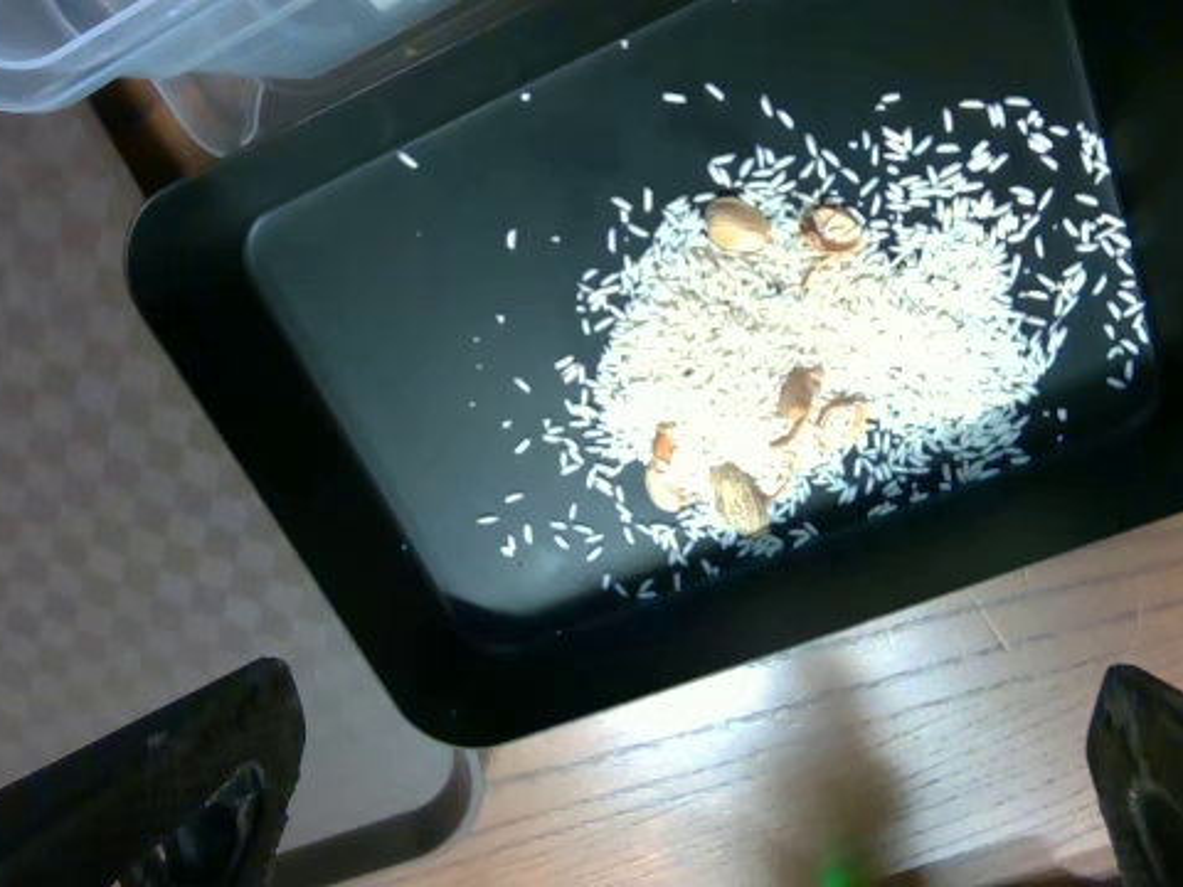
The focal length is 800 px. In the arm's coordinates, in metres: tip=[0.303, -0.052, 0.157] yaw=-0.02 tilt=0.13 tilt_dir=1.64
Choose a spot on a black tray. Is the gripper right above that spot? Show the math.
Black tray: pixel (324, 269)
Going straight down, the gripper lands at: (693, 395)
Gap right in the image ≈ -0.114 m
Gap up in the image ≈ 0.038 m
Image right, in the arm's axes = (cos(yaw), sin(yaw)) = (cos(-0.02), sin(-0.02)) = (1.000, -0.020)
Image up, in the arm's axes = (-sin(yaw), cos(yaw)) = (0.020, 1.000)
Move = gap right × image right + gap up × image up = -0.114 × (1.000, -0.020) + 0.038 × (0.020, 1.000) = (-0.113, 0.040) m
New position = tip + move = (0.303, -0.052) + (-0.113, 0.040) = (0.190, -0.012) m
Length of the move = √((-0.113)² + 0.040²) = 0.120 m
Lined up (within 0.02 m)? 0.120 ≥ 0.02, so no
